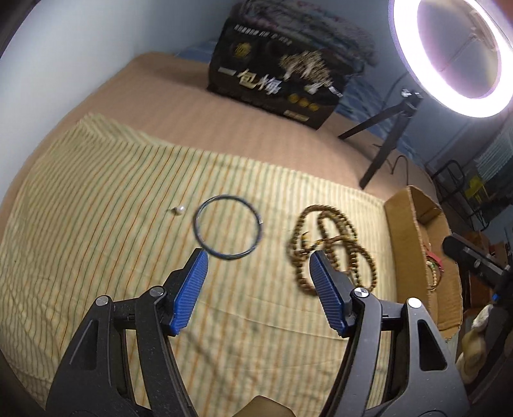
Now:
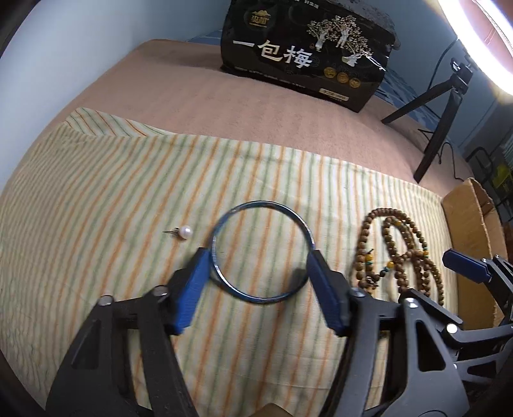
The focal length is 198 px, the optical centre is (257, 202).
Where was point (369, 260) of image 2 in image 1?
[304, 239]
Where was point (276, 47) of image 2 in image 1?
[253, 75]
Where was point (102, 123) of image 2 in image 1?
[114, 129]
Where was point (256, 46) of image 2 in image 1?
[237, 73]
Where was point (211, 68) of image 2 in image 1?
[200, 87]
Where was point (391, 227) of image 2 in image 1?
[326, 218]
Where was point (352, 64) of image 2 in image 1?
[312, 92]
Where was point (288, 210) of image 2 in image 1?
[246, 202]
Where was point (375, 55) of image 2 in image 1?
[335, 84]
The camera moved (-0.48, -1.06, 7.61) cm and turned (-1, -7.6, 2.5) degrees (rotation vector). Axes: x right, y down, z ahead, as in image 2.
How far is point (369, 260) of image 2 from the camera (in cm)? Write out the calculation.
Same point in image 1: (304, 239)
Lens distortion: too large to triangulate
Depth: about 13.1 cm
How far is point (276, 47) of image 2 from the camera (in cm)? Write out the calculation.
Same point in image 1: (253, 75)
Lens distortion: too large to triangulate
Depth: about 20.6 cm
